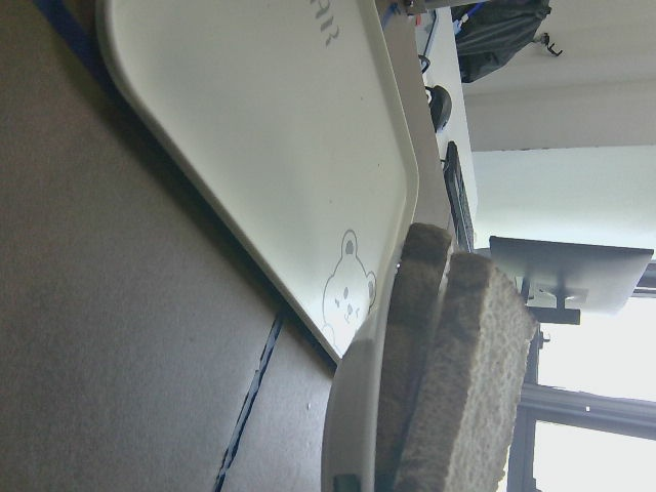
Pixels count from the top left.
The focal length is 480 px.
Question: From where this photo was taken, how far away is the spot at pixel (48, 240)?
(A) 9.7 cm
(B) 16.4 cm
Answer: B

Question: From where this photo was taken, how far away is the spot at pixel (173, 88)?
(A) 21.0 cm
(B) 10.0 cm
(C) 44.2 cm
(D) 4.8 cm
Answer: A

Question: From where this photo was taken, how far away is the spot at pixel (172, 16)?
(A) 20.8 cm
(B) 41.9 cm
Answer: A

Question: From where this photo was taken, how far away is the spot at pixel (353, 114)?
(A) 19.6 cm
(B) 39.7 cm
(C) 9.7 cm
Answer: B

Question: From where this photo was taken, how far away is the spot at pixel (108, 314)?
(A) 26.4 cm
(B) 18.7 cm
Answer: B

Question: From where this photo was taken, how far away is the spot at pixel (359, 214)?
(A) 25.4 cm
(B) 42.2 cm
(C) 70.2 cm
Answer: B

